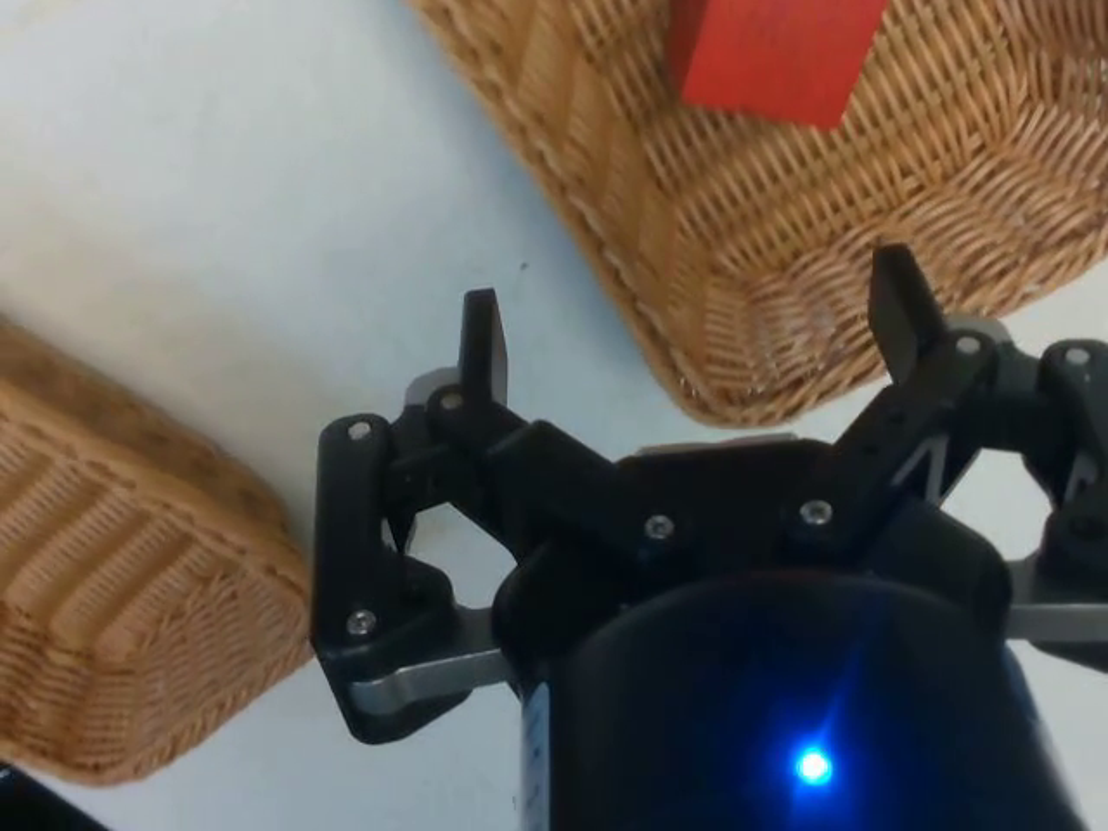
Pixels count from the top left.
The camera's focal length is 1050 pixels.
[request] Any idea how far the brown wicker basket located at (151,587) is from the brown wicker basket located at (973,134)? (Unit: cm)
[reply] 41.3 centimetres
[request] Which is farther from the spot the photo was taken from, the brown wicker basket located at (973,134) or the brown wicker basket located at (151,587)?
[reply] the brown wicker basket located at (151,587)
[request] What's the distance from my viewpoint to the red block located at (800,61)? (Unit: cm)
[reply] 30.3 centimetres
